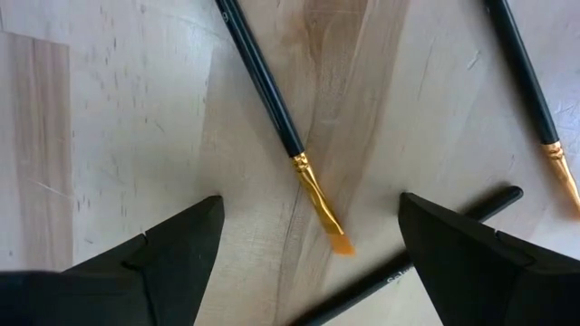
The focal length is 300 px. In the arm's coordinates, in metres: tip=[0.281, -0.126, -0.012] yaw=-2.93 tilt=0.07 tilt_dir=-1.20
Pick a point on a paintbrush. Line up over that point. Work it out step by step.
Paintbrush: pixel (323, 209)
Where the gripper would land: (316, 206)
Error right in the picture ≈ 0.003 m
Error up in the picture ≈ -0.002 m
Picture right, in the arm's axes = (cos(yaw), sin(yaw)) = (cos(-2.93), sin(-2.93)) = (-0.978, -0.210)
Picture up, in the arm's axes = (-sin(yaw), cos(yaw)) = (0.210, -0.978)
Move = error right · picture right + error up · picture up = 0.003 · (-0.978, -0.210) + (-0.002) · (0.210, -0.978) = (-0.003, 0.001) m
New position = tip + move = (0.281, -0.126) + (-0.003, 0.001) = (0.278, -0.125) m
Length of the move = √((-0.003)² + 0.001²) = 0.003 m
Already lined up (within 0.02 m)? 0.003 < 0.02, so yes
